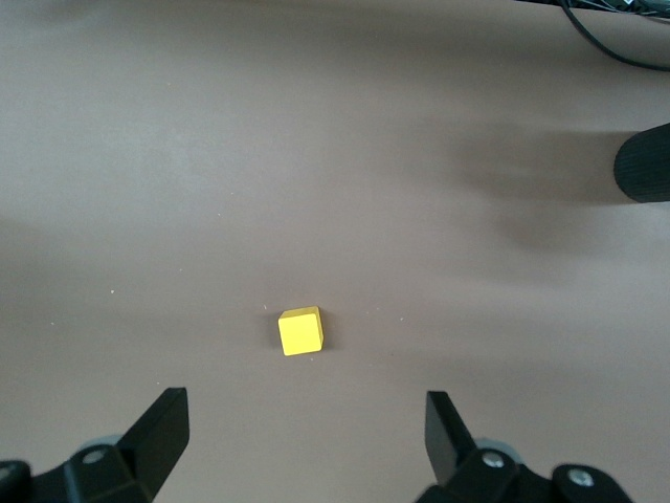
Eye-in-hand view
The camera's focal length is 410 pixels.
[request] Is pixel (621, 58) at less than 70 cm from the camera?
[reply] Yes.
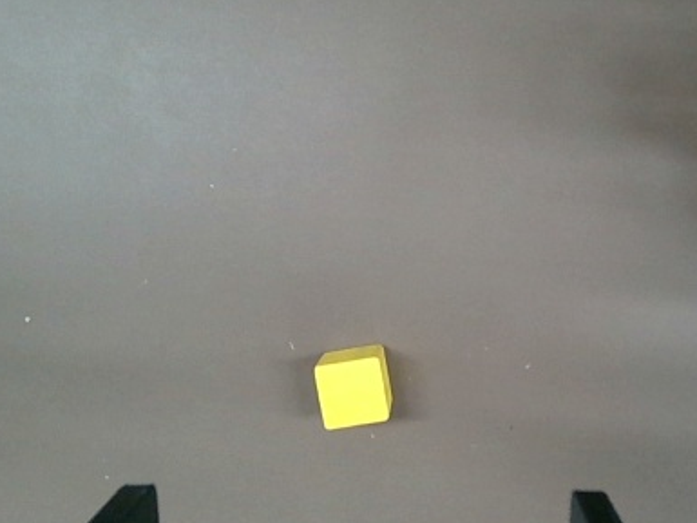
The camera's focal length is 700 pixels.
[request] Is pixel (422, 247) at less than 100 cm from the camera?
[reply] Yes.
